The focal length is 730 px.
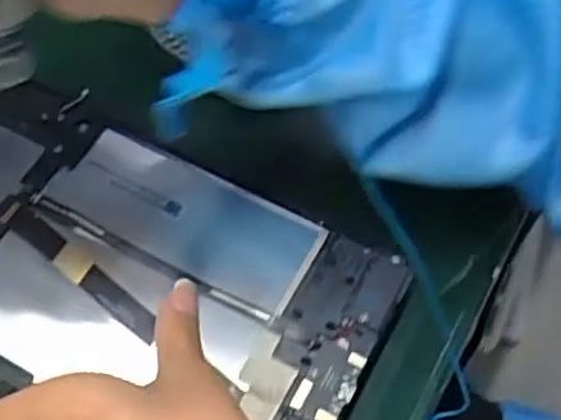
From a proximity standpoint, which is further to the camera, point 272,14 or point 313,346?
point 313,346

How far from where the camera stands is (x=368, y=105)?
314 millimetres

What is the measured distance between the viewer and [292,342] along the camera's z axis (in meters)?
0.332

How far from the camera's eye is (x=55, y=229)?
1.161 feet

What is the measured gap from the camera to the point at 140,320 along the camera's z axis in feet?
1.088

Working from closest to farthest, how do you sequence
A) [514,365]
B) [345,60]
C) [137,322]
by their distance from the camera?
[345,60], [137,322], [514,365]

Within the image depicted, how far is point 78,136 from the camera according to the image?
382mm

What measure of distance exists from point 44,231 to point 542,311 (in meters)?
0.932

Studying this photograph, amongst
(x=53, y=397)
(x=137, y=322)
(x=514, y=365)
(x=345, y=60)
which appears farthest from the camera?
(x=514, y=365)

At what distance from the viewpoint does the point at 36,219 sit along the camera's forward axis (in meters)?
0.353

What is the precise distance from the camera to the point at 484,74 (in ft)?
1.092

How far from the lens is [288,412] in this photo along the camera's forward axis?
0.315m

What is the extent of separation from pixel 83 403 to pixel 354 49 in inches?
6.80

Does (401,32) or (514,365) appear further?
(514,365)

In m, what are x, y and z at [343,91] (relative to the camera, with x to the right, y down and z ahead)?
(0.025, -0.048, 0.309)

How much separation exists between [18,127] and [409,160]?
0.201 m

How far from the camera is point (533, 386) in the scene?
1.179 metres

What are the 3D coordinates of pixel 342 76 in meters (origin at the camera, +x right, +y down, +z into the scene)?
(0.024, -0.053, 0.305)

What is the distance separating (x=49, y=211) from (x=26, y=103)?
6.8cm

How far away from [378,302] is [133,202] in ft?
0.424

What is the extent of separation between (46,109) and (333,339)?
19.4cm

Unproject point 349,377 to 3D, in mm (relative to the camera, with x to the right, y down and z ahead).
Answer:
(30, 74, 324)
